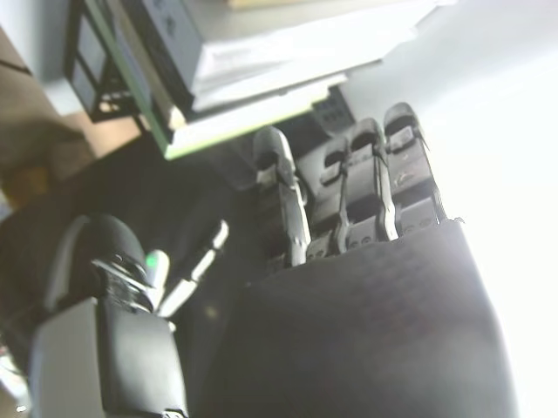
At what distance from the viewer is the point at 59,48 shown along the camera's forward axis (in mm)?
392

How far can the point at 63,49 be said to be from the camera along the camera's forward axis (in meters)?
0.396

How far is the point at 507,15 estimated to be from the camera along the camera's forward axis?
0.947 feet

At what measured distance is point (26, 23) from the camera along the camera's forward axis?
331 millimetres

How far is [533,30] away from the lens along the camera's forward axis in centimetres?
27.9

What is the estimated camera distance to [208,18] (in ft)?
0.370

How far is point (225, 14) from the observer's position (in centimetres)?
11.6

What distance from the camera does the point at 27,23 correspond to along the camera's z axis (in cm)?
33.2

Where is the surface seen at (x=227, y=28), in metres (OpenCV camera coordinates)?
(-0.030, -0.082, 0.120)

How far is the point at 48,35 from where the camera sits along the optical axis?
362 mm
